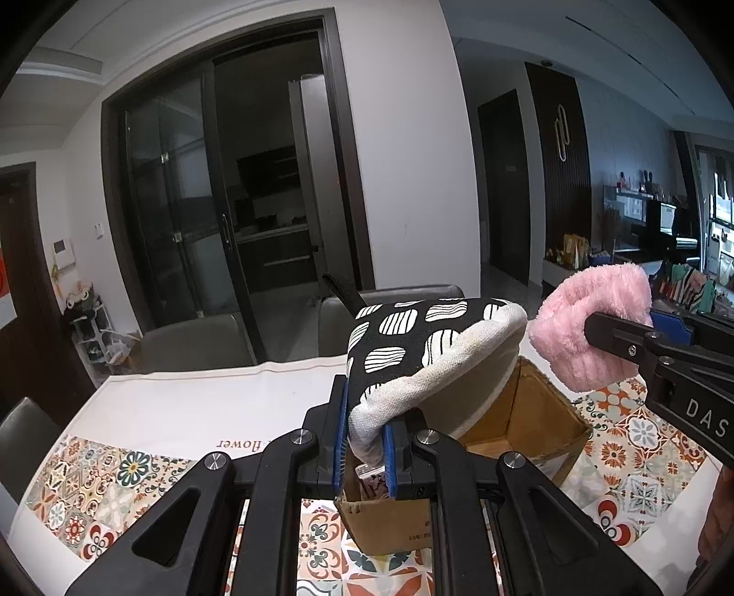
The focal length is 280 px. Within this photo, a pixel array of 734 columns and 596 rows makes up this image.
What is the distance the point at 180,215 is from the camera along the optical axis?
1.29 meters

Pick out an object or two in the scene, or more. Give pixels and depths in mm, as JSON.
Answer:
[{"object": "oven mitt", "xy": [427, 353], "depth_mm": 87}, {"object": "cloth", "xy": [242, 444], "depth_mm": 411}]

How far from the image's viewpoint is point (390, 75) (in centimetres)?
99.1

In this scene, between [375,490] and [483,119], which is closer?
[375,490]

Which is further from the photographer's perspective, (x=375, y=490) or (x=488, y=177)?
(x=488, y=177)

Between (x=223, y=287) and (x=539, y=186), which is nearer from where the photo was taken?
(x=223, y=287)

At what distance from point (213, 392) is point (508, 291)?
269.0 centimetres

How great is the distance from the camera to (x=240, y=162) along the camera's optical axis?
2861 millimetres

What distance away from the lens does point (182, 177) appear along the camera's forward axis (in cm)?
120.3

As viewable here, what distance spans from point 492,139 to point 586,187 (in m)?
1.23

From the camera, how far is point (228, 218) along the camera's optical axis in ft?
4.32

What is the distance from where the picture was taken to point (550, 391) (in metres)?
0.24

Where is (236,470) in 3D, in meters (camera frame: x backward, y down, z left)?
(-0.065, 0.045, 0.036)

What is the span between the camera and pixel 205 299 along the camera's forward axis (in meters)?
1.52

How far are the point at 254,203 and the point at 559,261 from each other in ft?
11.19

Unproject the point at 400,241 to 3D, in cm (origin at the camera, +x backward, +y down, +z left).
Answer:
(-134.3, -34.4, -17.9)

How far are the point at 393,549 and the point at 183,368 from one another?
27.10 inches

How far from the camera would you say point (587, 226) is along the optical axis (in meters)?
2.05
